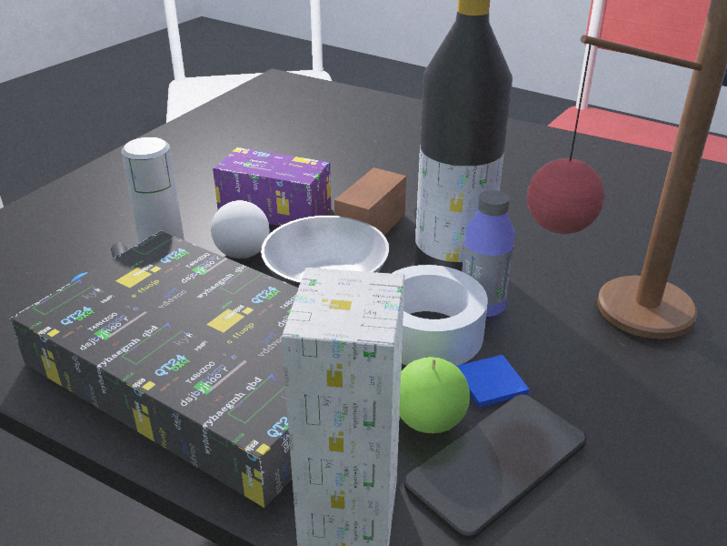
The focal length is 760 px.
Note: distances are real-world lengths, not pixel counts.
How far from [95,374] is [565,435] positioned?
1.356ft

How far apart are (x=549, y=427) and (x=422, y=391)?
123mm

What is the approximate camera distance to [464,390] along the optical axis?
649 mm

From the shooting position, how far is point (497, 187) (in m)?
0.797

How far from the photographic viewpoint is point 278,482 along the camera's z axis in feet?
2.001

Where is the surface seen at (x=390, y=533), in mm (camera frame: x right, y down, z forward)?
(21, 200, 583)

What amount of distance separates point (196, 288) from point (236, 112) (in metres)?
0.591

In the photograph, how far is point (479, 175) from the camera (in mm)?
768

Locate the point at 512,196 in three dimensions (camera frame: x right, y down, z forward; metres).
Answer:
(0.203, -0.104, 1.031)

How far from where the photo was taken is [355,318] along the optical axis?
46.8 centimetres

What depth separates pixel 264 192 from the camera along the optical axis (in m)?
0.942

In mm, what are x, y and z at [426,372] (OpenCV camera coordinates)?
(54, 85, 647)

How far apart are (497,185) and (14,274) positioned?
1.823ft

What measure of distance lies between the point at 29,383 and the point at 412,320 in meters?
0.370

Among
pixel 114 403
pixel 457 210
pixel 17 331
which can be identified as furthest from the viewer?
pixel 457 210

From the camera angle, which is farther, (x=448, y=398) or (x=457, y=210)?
(x=457, y=210)

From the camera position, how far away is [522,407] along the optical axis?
68.7 centimetres

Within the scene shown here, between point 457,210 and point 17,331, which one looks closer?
point 17,331

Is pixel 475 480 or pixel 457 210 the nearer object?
pixel 475 480

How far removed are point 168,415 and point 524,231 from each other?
0.520 meters

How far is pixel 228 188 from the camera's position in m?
0.958

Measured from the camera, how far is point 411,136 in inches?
46.89

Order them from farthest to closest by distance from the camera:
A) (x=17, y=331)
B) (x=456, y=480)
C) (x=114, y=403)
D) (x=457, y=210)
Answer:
1. (x=457, y=210)
2. (x=17, y=331)
3. (x=114, y=403)
4. (x=456, y=480)
